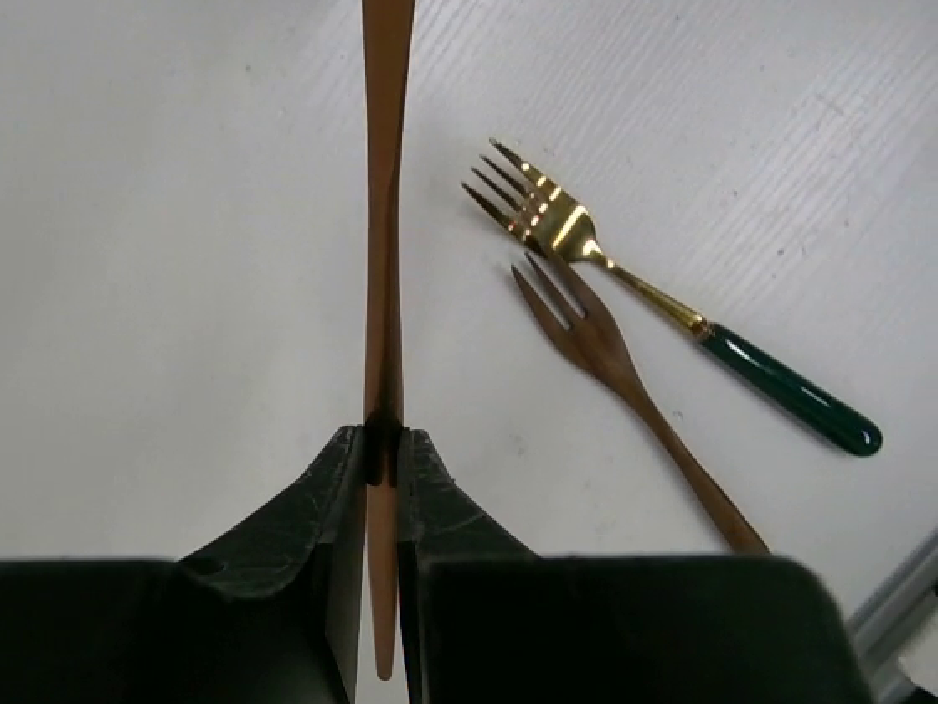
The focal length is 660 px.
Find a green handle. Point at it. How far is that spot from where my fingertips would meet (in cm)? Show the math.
Where the fingertips would meet: at (381, 443), depth ≈ 14.9 cm
Green handle: at (791, 391), depth ≈ 24.8 cm
Forward = object depth - fingertip depth = 24.8 - 14.9 = 9.9 cm
Right of the fingertips ≈ 15.3 cm
Down from the fingertips ≈ -0.9 cm
Straight-line distance = √(forward² + right² + down²) = √(9.9² + 15.3² + (-0.9)²) = 18.2 cm
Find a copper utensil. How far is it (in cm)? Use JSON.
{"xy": [590, 341], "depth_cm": 24.9}
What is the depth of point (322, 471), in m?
0.112
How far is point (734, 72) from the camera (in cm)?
23.1
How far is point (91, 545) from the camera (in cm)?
27.4
